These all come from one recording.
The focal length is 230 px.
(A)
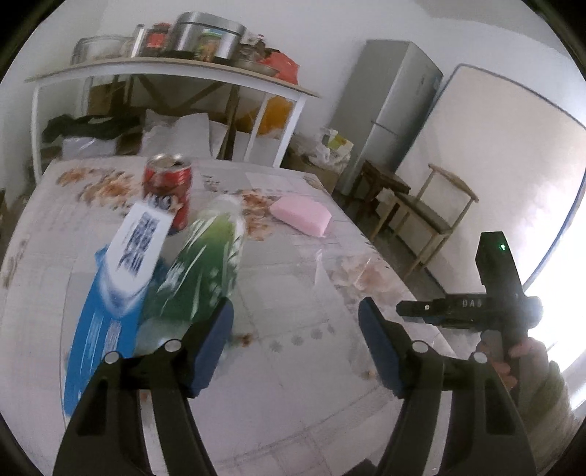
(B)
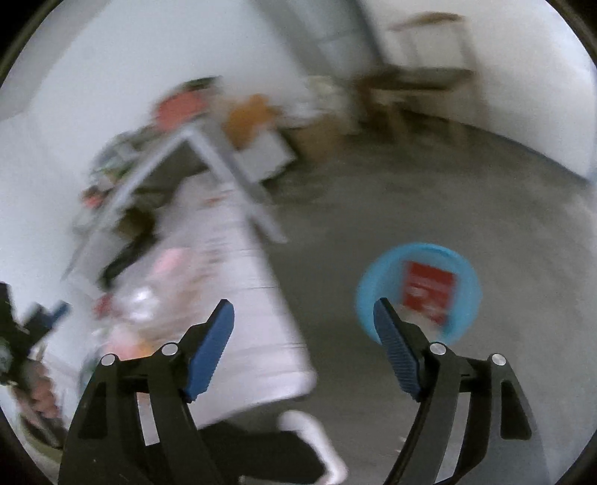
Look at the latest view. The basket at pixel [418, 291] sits 51 centimeters from the camera.
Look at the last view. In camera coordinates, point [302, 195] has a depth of 130 centimeters.
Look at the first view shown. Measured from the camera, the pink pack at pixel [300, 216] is 36 centimeters away.
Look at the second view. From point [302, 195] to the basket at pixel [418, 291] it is 94 centimeters.
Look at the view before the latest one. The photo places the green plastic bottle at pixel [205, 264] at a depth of 16 centimeters.
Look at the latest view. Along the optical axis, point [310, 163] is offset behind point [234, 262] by 116 centimeters.
